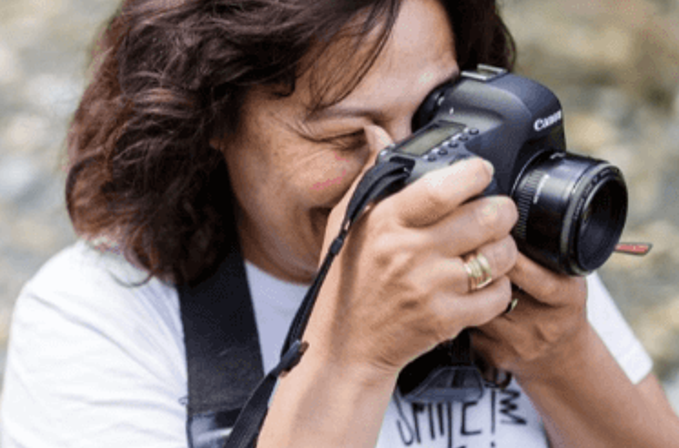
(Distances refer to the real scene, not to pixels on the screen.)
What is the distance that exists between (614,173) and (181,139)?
0.45 metres

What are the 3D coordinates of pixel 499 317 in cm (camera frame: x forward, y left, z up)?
(112, -16, -9)

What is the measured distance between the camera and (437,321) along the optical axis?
3.22 ft

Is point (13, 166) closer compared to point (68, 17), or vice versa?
point (13, 166)

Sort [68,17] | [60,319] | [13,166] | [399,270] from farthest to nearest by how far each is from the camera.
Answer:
[68,17] > [13,166] > [60,319] > [399,270]

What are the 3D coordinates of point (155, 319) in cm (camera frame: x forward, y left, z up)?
(117, 20, -10)

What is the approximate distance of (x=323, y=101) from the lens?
1.12m

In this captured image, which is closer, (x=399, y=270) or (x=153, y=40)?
(x=399, y=270)

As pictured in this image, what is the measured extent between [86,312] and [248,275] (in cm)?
19

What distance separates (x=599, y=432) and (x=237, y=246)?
441 millimetres

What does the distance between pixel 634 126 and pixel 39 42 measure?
1732 millimetres

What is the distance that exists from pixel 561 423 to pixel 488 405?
0.08 metres

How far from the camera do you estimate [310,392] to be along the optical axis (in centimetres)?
100

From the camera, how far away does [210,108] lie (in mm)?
1161

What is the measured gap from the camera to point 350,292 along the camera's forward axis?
3.27ft

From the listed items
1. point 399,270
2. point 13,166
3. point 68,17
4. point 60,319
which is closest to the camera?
point 399,270

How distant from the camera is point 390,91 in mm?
1139

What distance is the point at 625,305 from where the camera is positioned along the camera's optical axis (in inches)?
97.6

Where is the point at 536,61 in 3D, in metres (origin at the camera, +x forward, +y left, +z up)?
(3.14, -0.55, 0.46)

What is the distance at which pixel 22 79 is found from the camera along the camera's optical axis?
124 inches

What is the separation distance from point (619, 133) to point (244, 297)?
6.30 feet

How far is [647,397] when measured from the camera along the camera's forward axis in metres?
1.27
